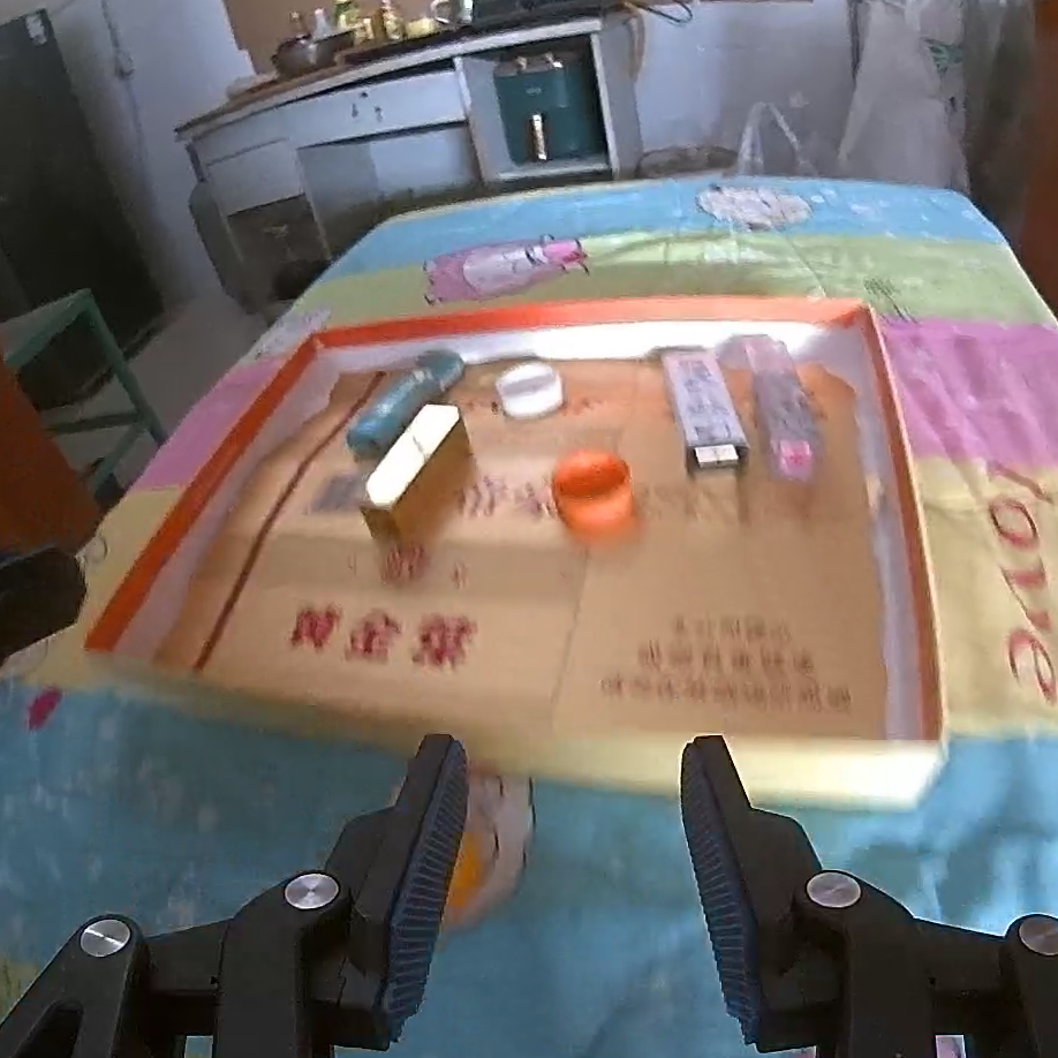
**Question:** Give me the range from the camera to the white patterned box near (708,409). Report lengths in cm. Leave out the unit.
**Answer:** 28.5

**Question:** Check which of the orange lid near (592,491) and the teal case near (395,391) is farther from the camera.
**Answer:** teal case

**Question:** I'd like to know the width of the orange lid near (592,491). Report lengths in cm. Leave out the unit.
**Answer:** 2.9

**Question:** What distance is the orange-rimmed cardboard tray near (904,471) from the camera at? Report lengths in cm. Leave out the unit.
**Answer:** 22.8

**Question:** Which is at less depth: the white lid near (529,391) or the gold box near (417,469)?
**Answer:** gold box

